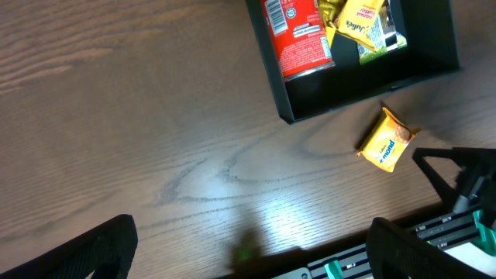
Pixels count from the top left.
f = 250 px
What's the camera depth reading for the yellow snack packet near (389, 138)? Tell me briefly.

Depth: 34.0 cm.

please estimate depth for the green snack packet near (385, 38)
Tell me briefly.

Depth: 31.0 cm.

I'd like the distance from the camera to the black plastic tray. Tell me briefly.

Roughly 29.5 cm.

